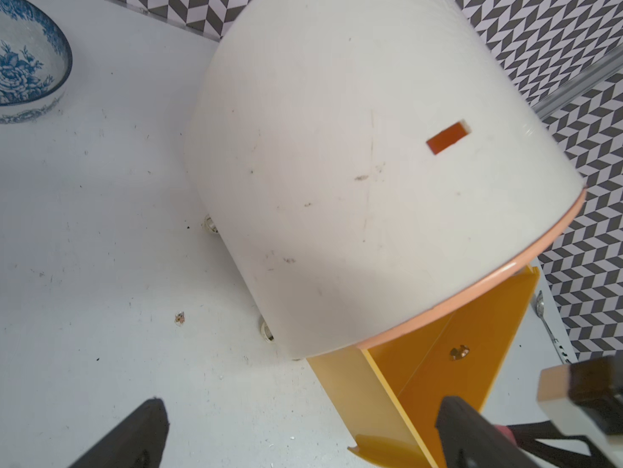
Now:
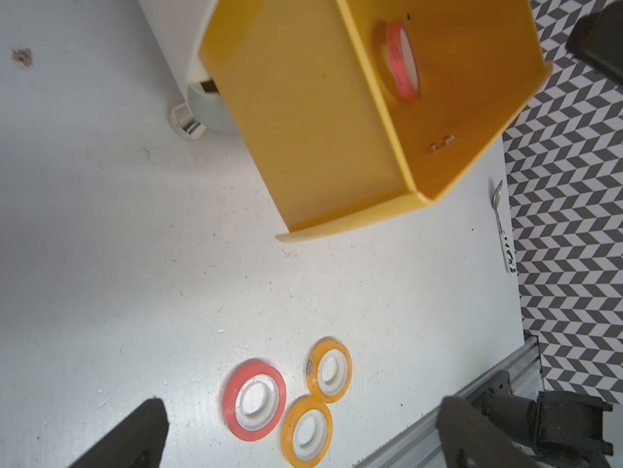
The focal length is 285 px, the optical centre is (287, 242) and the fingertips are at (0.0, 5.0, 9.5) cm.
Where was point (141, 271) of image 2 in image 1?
[245, 455]
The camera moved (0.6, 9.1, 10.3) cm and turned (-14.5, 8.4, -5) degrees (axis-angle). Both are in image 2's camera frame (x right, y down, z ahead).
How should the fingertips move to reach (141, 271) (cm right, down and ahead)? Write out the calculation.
In image 1: (245, 455)
Lens distortion: small, but non-square pixels can throw off triangulation
Depth ~ 19.5 cm
Right of the camera = (x - centre x) * depth / focal length = (141 - 287) * 19.5 / 285 = -10.0 cm
Down from the camera = (y - centre y) * depth / focal length = (271 - 242) * 19.5 / 285 = 2.0 cm
Offset = (right, down, depth) - fingertips = (-10.0, 2.0, 19.5) - (0.0, 5.0, 9.5) = (-10.0, -3.0, 10.0) cm
Would the fingertips close on that exact spot? no
